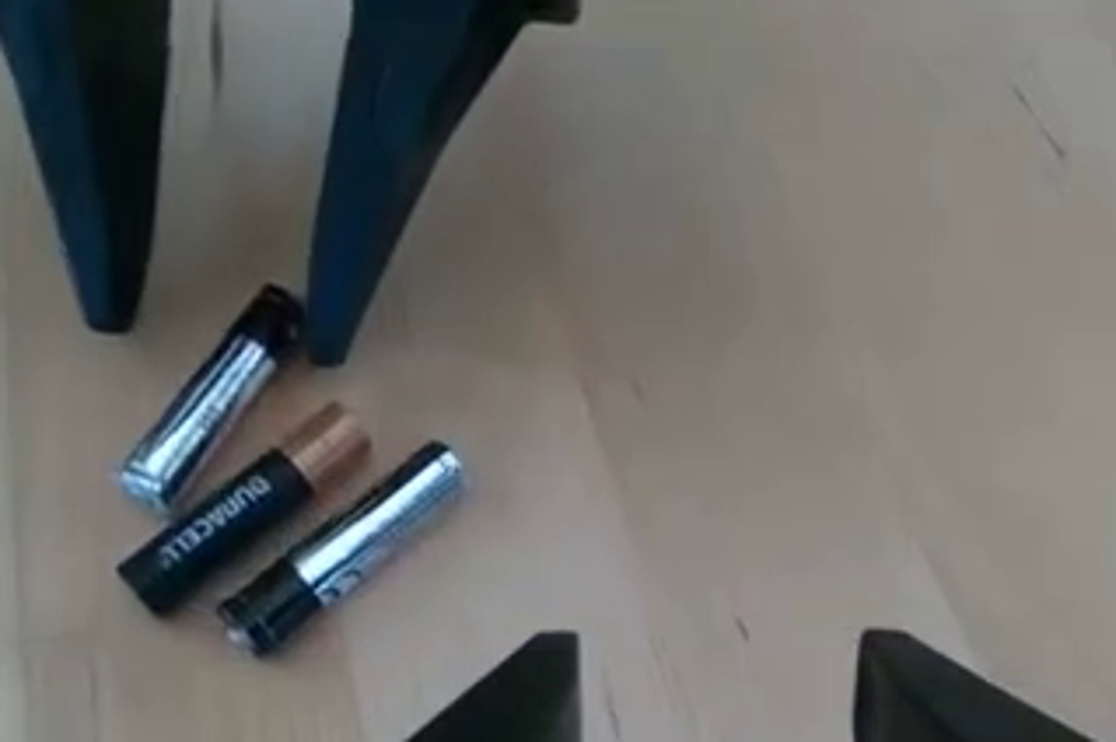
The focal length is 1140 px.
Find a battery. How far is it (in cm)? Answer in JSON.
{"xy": [169, 460], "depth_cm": 17.8}
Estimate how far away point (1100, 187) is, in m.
0.235
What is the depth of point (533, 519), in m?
0.188
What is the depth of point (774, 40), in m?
0.247
